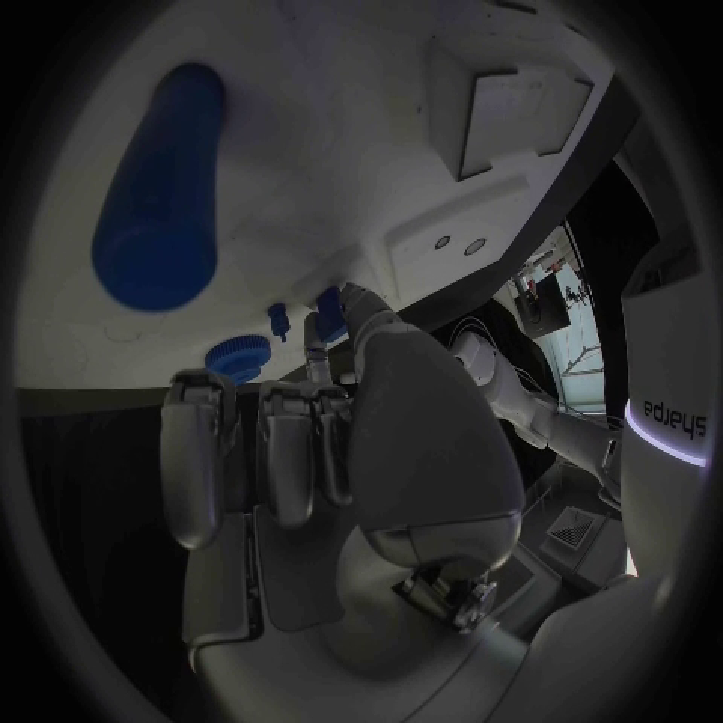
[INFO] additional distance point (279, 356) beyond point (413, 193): 15 centimetres.
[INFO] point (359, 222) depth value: 10 centimetres.
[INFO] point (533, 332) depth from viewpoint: 128 centimetres.
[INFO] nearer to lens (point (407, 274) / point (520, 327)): Point (407, 274).
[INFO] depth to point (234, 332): 14 centimetres.
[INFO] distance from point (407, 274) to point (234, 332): 15 centimetres.
